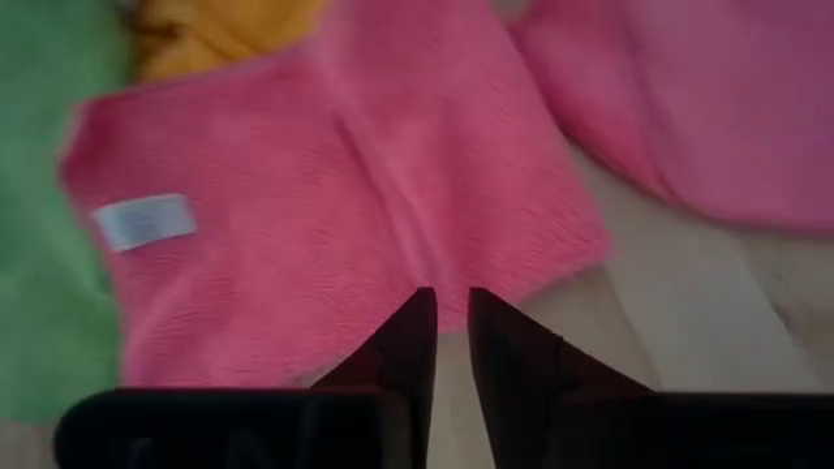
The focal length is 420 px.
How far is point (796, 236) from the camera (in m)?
0.15
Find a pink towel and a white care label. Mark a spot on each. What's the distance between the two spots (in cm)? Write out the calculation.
Pink towel: at (348, 167), depth ≈ 18.9 cm
White care label: at (151, 219), depth ≈ 18.5 cm
Offset across the image ≈ 9.0 cm
Depth offset = 18.9 - 18.5 = 0.4 cm
Distance = √(offset across the image² + depth offset²) = √(9.0² + 0.4²) = 9.0 cm
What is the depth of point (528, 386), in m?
0.07
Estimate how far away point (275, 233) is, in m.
0.19
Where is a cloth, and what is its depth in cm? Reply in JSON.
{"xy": [65, 57], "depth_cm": 18.4}
